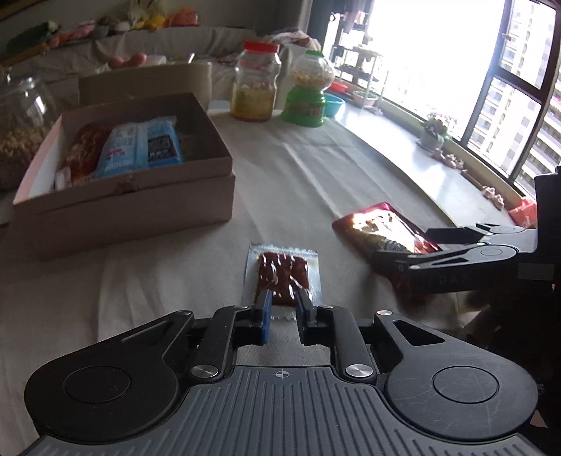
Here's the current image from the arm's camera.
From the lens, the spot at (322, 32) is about one hundred sixty-nine centimetres away.
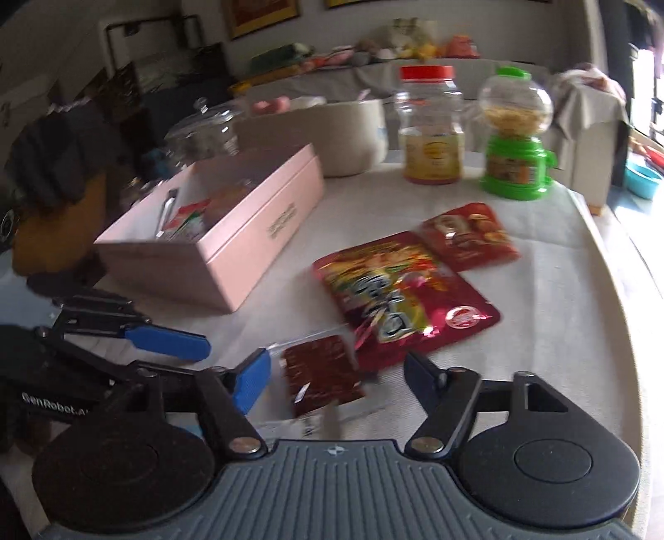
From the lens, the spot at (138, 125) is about one hundred sixty-five centimetres away.
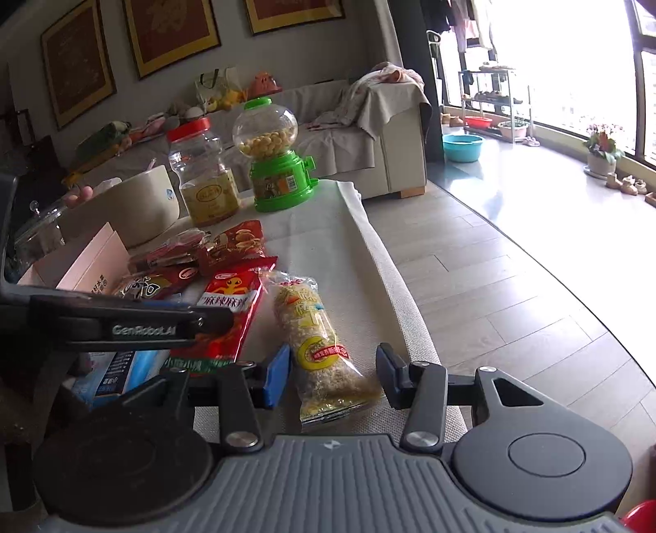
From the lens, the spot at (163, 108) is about one hundred seventy-six centimetres away.
